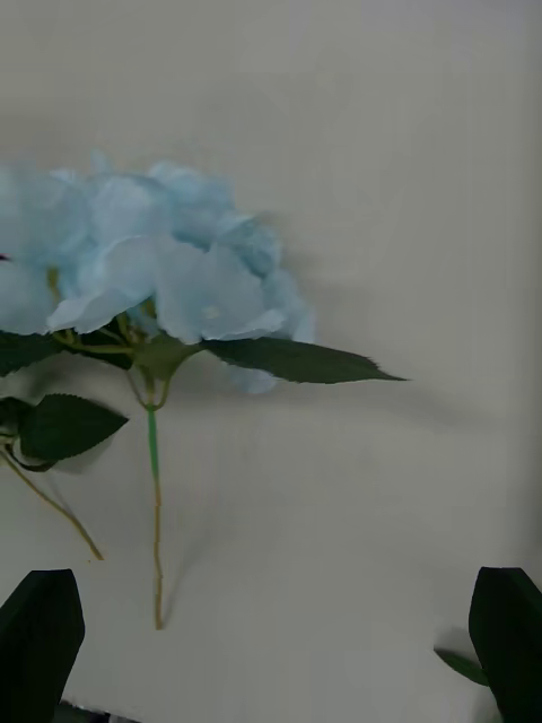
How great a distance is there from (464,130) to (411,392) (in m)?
0.133

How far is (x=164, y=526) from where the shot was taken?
0.304 metres

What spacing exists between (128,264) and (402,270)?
147mm

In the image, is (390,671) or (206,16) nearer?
(206,16)

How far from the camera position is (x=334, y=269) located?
9.41 inches

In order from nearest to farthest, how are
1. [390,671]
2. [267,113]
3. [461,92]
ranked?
[461,92], [267,113], [390,671]

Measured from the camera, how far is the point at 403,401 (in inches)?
9.65

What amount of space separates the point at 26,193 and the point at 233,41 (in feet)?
0.505

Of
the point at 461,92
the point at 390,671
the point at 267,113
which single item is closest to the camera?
the point at 461,92

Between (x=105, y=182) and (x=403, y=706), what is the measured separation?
351mm

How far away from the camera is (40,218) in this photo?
5.76 inches

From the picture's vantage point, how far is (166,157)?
0.815ft

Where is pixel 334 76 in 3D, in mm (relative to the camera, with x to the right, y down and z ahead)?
(35, -143, 219)

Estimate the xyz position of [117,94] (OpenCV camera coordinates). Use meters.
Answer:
(-0.083, -0.151, 0.248)

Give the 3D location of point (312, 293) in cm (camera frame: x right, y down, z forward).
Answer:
(2.6, -3.9, 24.5)

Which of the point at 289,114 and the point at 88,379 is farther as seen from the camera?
the point at 88,379

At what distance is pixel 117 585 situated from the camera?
327mm

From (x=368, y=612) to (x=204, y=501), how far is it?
126 millimetres

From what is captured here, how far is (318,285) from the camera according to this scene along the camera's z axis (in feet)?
0.797

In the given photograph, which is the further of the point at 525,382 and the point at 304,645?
the point at 304,645

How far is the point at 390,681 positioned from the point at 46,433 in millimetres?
275

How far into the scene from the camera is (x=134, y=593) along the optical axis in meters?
0.324

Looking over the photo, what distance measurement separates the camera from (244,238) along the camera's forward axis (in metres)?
0.181
